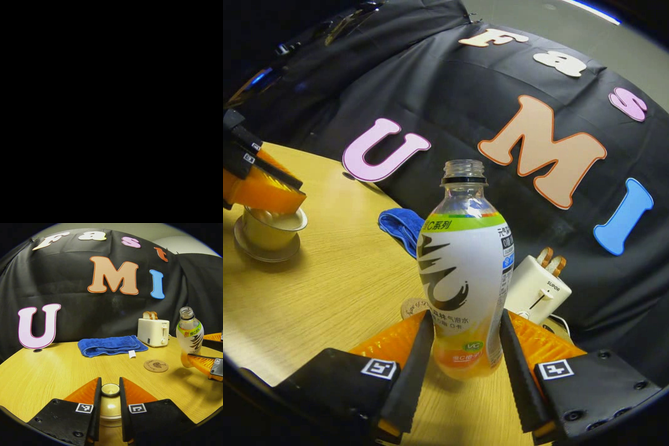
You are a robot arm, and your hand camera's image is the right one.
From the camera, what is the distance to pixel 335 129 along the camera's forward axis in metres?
0.684

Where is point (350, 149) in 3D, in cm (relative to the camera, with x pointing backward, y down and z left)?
(-70.4, -34.0, 40.3)

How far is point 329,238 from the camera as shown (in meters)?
0.319

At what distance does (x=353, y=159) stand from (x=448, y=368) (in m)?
0.818

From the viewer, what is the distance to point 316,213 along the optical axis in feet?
1.211

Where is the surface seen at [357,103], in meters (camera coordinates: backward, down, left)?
(-0.644, -0.573, 0.397)

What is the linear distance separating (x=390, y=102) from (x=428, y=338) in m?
0.848

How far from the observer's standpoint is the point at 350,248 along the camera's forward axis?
33.8 cm

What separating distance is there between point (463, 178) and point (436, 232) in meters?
0.040

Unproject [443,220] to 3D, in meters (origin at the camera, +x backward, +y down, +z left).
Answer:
(-0.110, -0.002, 0.002)

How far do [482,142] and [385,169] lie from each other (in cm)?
36.6

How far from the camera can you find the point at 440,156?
66.8 centimetres

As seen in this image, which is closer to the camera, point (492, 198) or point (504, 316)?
point (504, 316)

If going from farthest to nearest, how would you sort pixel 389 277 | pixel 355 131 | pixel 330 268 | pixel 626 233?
1. pixel 355 131
2. pixel 626 233
3. pixel 389 277
4. pixel 330 268

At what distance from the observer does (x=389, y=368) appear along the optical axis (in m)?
0.063

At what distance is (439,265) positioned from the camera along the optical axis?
10.6cm

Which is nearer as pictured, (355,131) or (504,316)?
(504,316)

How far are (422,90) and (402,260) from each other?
0.697 m

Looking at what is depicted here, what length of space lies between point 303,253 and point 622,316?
976 millimetres

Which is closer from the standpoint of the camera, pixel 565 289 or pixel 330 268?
pixel 330 268

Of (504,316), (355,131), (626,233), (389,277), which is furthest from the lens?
(355,131)

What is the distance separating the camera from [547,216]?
0.611m

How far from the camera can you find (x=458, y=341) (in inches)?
4.46
